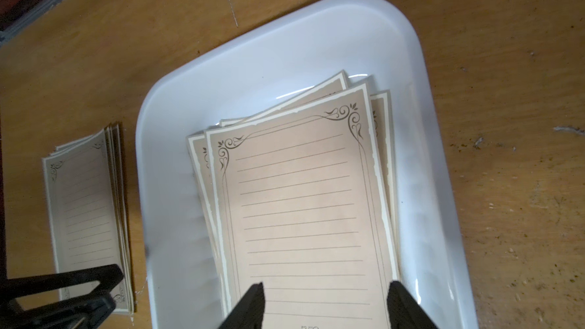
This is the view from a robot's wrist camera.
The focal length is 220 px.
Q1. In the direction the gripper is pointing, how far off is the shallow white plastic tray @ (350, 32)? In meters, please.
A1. Still 0.118 m.

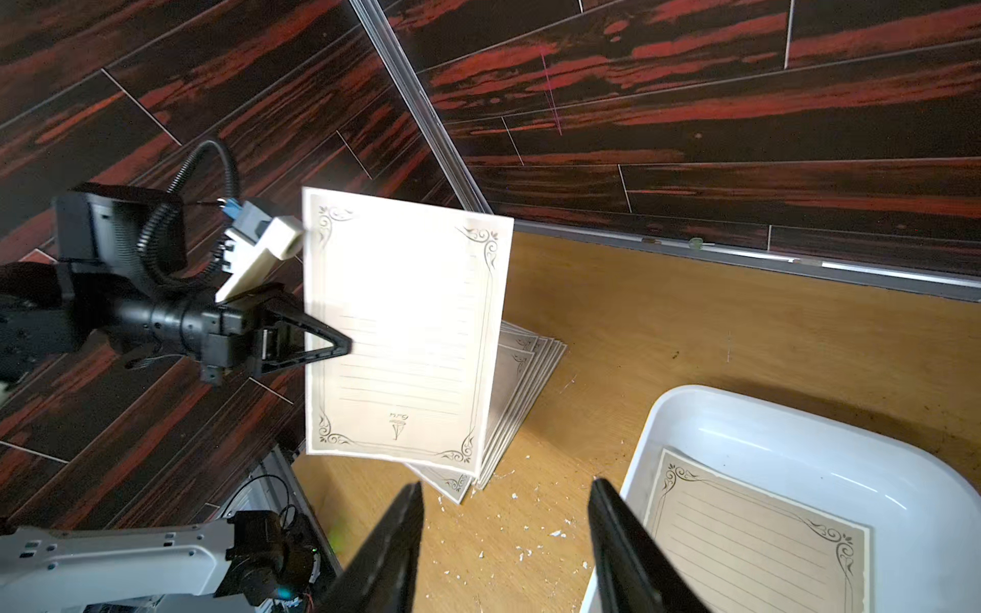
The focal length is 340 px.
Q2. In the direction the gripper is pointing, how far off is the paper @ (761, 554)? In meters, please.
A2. Still 0.141 m.

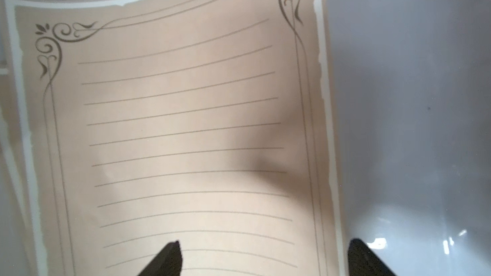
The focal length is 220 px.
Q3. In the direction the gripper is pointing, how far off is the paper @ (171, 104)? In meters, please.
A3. Still 0.065 m.

